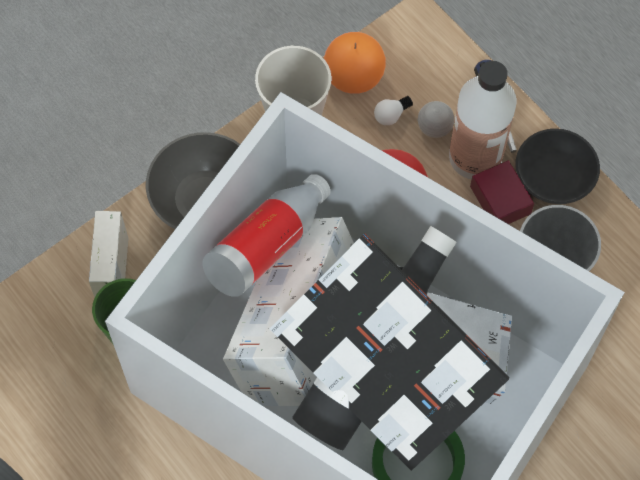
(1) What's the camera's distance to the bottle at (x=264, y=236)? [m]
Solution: 1.53
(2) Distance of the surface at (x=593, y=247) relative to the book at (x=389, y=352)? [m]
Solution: 0.31
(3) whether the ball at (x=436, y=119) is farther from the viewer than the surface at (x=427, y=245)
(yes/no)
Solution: Yes.
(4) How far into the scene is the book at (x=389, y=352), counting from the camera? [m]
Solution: 1.44
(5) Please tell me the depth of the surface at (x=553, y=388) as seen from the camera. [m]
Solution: 1.42
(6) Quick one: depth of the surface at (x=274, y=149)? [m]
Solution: 1.59
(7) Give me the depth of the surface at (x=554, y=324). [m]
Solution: 1.59
